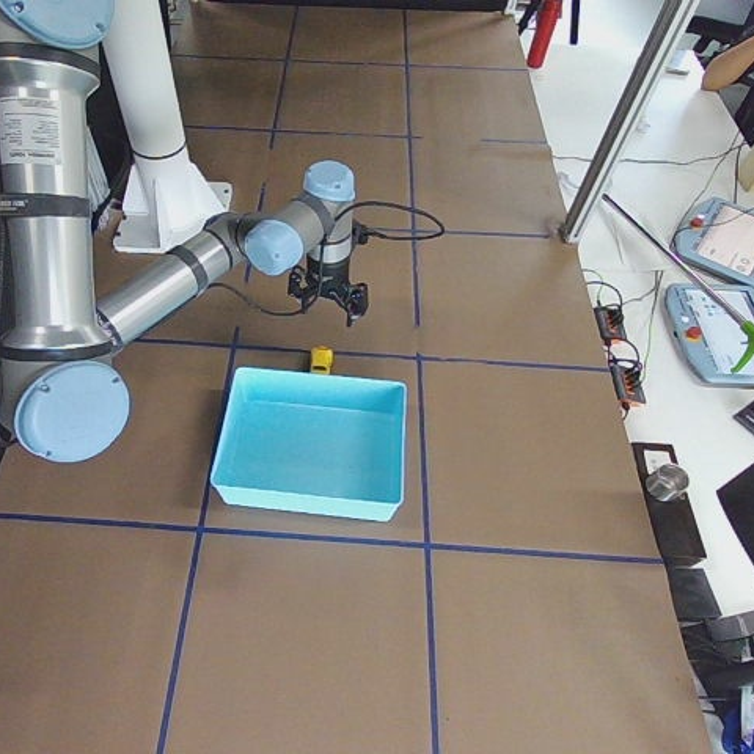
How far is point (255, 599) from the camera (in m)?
0.956
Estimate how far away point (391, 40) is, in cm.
205.2
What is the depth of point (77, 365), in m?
0.605
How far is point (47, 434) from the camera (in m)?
0.603
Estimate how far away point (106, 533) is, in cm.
101.8
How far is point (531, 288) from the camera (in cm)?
135.3
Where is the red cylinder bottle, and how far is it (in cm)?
(547, 24), 201.1 cm
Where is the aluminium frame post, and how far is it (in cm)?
(668, 27), 102.5 cm
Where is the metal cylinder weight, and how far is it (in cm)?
(669, 481), 109.2 cm
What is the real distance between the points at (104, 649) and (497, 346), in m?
0.944
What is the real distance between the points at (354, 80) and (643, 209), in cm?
96.5
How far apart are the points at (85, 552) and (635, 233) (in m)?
1.560
